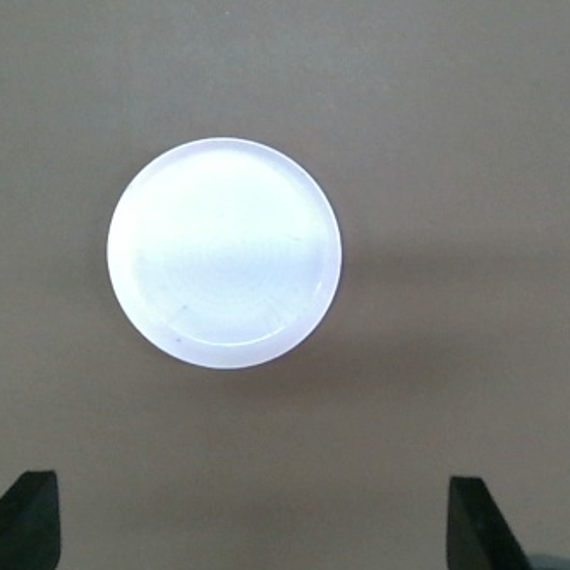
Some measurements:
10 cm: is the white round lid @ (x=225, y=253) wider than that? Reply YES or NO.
YES
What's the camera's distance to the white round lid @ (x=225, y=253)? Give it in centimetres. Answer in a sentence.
Its depth is about 53.6 cm.
